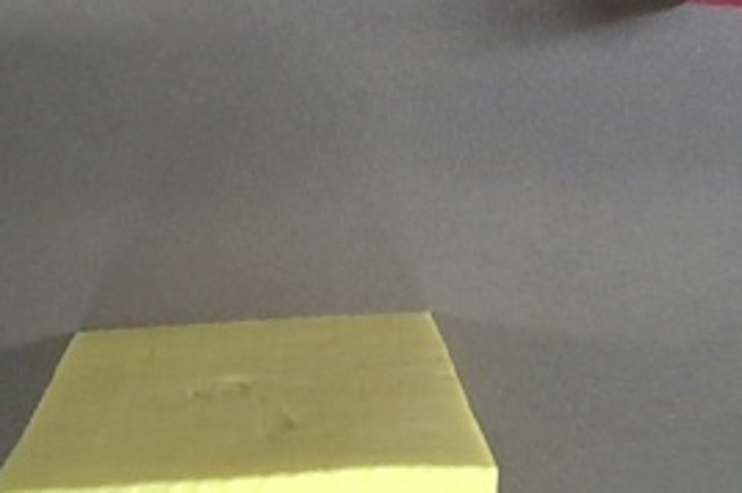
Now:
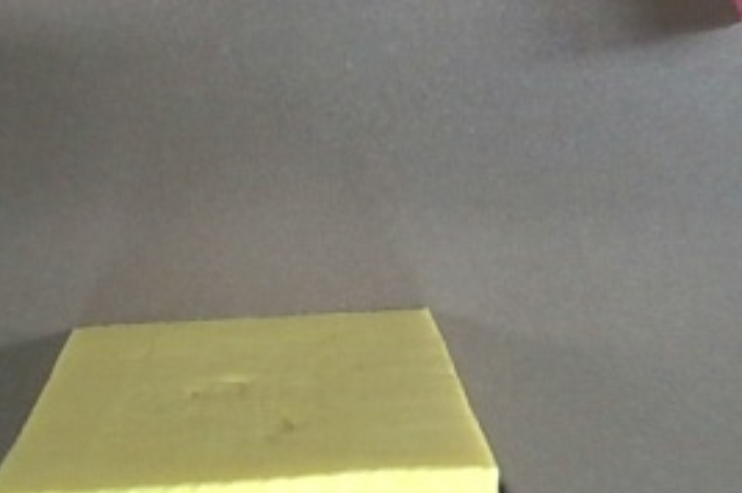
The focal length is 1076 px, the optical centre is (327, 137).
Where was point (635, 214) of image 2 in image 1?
[587, 203]
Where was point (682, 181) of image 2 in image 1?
[634, 167]
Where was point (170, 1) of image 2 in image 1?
[103, 8]
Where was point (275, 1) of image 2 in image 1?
[208, 3]
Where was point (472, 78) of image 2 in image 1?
[412, 72]
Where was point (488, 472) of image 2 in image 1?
moved
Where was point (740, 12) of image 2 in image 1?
out of view
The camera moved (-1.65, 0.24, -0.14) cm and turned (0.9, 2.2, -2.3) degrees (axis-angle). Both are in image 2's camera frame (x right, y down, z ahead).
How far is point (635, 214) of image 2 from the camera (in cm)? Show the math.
In image 1: (587, 203)
Lens distortion: small
With the camera's turn undone = (587, 203) rotated by (-0.9, -2.2, 2.3) degrees = (541, 229)
Disparity in x = 541 - 635 = -94 px
Pixels from centre = 541 - 327 = 214 px
Depth = (focal length * move right - pixels from centre * move ahead) / disparity = (1076 * (-1.65) - 214 * (-0.14)) / (-94) = (-1775.4 - (-29.96)) / (-94) = -1745.44 / (-94) = 18.6 cm
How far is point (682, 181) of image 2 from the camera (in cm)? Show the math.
In image 1: (634, 167)
Lens distortion: small
With the camera's turn undone = (634, 167) rotated by (-0.9, -2.2, 2.3) degrees = (588, 195)
Disparity in x = 588 - 682 = -94 px
Pixels from centre = 588 - 327 = 261 px
Depth = (focal length * move right - pixels from centre * move ahead) / disparity = (1076 * (-1.65) - 261 * (-0.14)) / (-94) = (-1775.4 - (-36.54)) / (-94) = -1738.86 / (-94) = 18.5 cm
